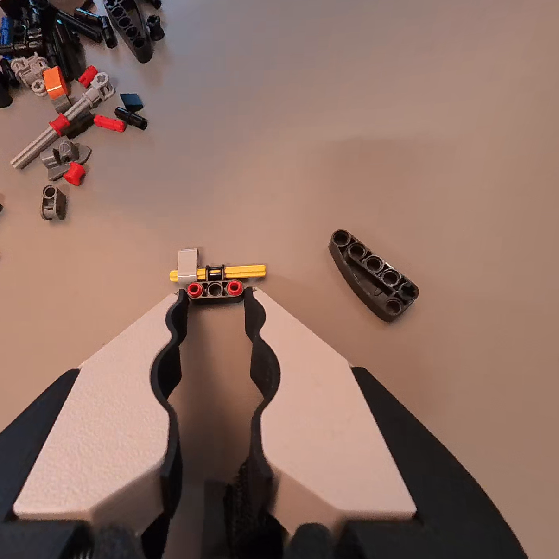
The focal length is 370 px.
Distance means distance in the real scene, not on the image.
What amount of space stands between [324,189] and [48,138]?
13.3 cm

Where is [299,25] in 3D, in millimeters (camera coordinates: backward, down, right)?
(-204, -118, 5)

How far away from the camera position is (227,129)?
0.183 metres

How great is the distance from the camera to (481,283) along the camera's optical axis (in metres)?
0.159

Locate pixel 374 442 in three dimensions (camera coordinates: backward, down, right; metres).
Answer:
(-0.075, 0.033, 0.018)

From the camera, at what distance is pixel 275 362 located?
95 mm

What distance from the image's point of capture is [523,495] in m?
0.132

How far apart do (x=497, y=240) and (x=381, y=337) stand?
0.059m

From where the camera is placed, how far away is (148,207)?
0.168 meters

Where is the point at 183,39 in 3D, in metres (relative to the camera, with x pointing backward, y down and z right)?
(-0.202, -0.118, -0.052)

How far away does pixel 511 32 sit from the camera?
0.201m

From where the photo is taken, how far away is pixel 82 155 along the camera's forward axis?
0.576ft

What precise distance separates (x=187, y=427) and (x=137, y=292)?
2.40 inches

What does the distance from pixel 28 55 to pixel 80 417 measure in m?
0.213

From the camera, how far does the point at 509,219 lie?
0.554ft

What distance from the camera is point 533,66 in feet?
0.638
